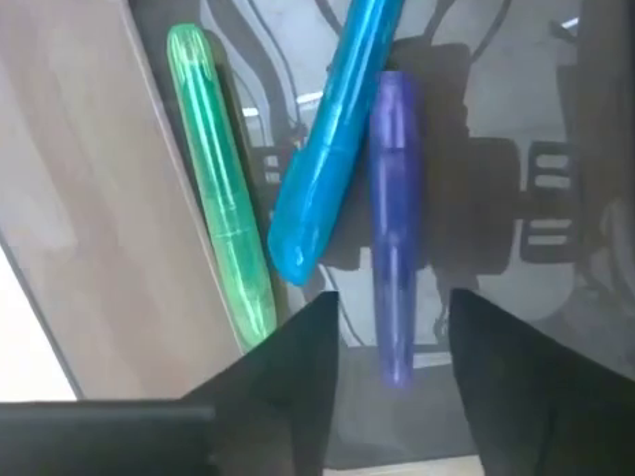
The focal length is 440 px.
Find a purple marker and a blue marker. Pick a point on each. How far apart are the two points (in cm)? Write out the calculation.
Purple marker: pixel (393, 216), depth ≈ 10.7 cm
Blue marker: pixel (331, 134), depth ≈ 10.4 cm
Gap across the image ≈ 2.4 cm
Depth gap = 10.7 − 10.4 = 0.3 cm
Distance = √(gap across the image² + depth gap²) = √(2.4² + 0.3²) = 2.4 cm
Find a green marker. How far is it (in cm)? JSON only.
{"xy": [218, 203], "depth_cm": 11.4}
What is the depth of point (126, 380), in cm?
15.0
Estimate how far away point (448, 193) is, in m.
0.120
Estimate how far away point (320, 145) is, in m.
0.105
